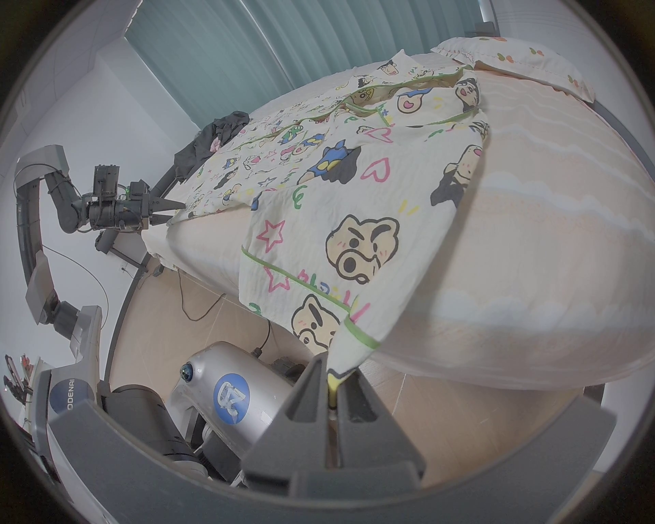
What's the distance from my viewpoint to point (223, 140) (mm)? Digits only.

660

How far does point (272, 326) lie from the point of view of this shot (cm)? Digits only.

61.1

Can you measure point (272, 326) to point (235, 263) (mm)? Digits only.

515

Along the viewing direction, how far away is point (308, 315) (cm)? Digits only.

11.4

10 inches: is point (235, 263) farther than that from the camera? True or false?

false

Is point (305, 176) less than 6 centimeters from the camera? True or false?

false

